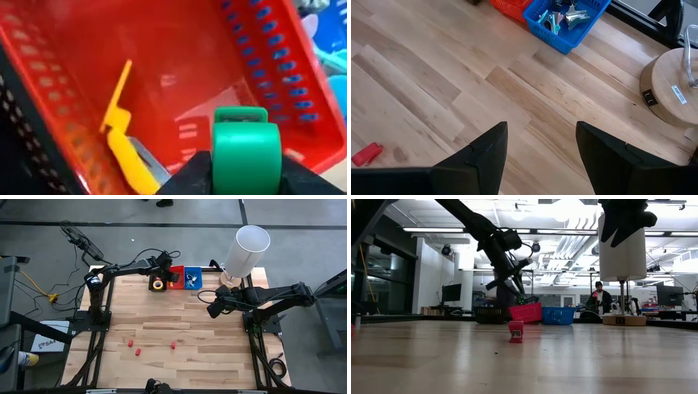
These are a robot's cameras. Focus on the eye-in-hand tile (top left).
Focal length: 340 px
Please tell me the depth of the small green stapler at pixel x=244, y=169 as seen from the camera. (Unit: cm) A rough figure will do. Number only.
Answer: 8
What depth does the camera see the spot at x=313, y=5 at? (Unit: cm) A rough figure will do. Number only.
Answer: 21
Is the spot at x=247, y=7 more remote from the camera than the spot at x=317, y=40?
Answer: no
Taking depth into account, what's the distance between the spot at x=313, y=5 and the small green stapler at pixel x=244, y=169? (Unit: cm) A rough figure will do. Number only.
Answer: 16
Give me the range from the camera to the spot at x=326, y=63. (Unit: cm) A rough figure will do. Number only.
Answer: 20
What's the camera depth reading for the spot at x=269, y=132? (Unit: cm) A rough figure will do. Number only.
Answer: 9
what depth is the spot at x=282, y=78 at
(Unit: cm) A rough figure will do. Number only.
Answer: 17
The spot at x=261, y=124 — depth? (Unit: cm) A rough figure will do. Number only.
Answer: 9
